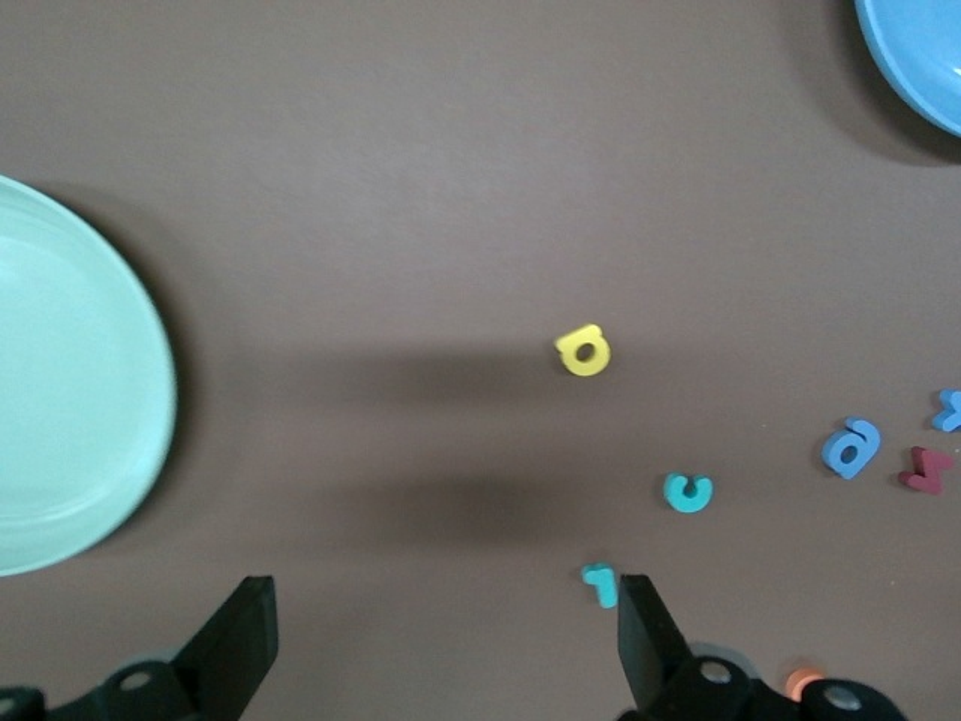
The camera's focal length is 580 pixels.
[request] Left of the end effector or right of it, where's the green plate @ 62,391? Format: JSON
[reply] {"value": "left"}
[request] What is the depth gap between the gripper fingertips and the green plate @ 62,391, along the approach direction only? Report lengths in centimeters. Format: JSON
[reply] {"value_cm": 13.2}
